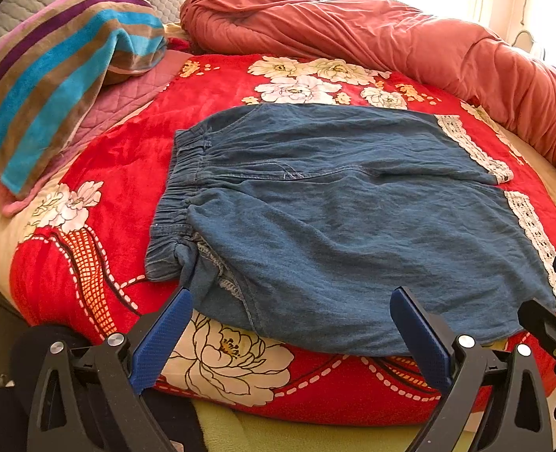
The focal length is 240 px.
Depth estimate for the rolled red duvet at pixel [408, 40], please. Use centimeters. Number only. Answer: 43.9
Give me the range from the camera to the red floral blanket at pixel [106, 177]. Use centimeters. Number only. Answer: 26.0
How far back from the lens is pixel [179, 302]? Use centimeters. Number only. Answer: 9.1
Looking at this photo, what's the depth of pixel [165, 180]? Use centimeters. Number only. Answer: 25.4
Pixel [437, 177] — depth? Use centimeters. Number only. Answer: 25.2
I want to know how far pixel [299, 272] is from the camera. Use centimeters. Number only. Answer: 16.3
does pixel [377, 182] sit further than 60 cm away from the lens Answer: no
